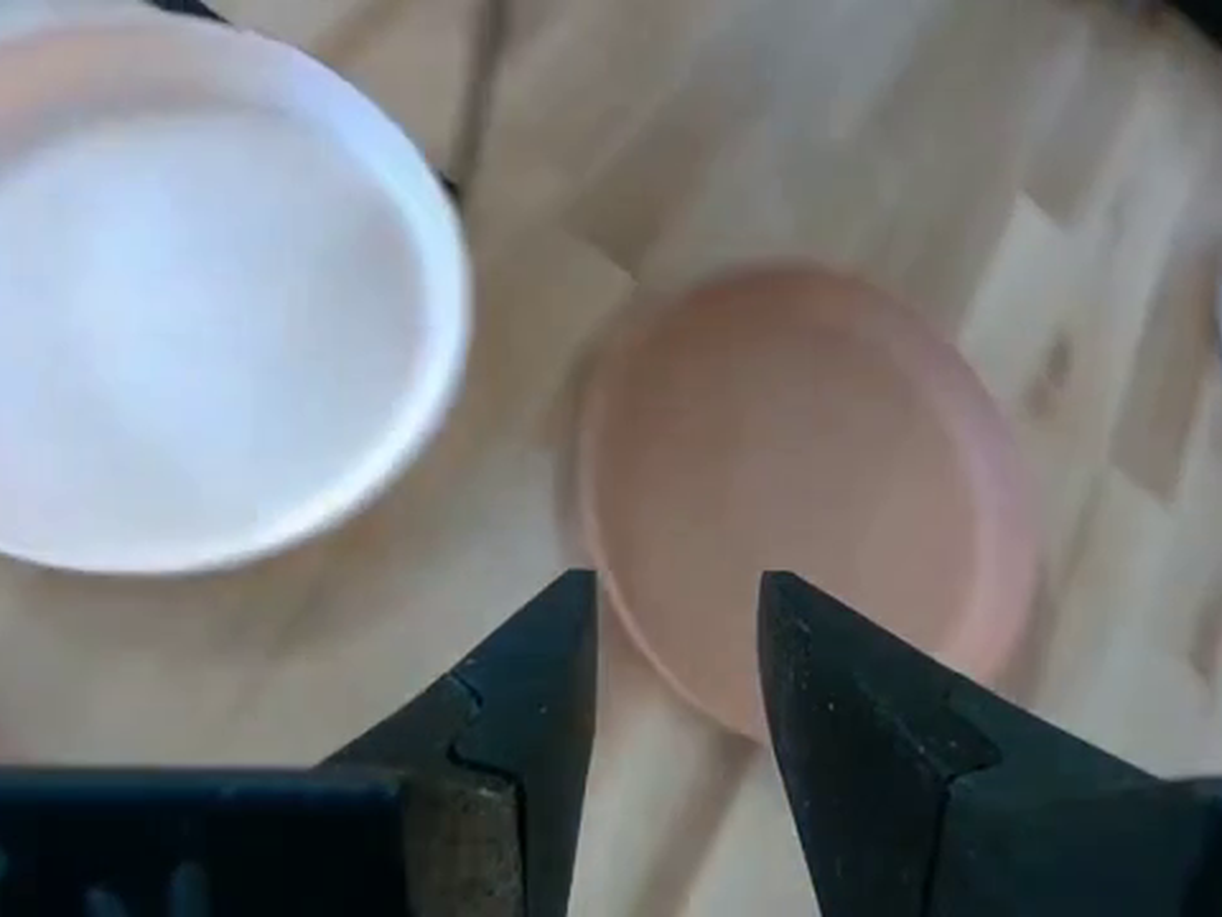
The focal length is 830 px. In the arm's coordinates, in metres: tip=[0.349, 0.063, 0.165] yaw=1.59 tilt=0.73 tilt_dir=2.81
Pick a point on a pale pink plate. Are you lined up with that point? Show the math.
Pale pink plate: at (798, 447)
Spot straight below the gripper: (489, 690)
Error right in the image ≈ 0.118 m
Error up in the image ≈ 0.096 m
Image right, in the arm's axes = (cos(yaw), sin(yaw)) = (cos(1.59), sin(1.59)) = (-0.019, 1.000)
Image up, in the arm's axes = (-sin(yaw), cos(yaw)) = (-1.000, -0.019)
Move = error right · image right + error up · image up = 0.118 · (-0.019, 1.000) + 0.096 · (-1.000, -0.019) = (-0.098, 0.116) m
Goal = tip + move = (0.349, 0.063) + (-0.098, 0.116) = (0.251, 0.179) m
Distance to move = √((-0.098)² + 0.116²) = 0.152 m
Lined up (within 0.02 m)? 0.152 ≥ 0.02, so no
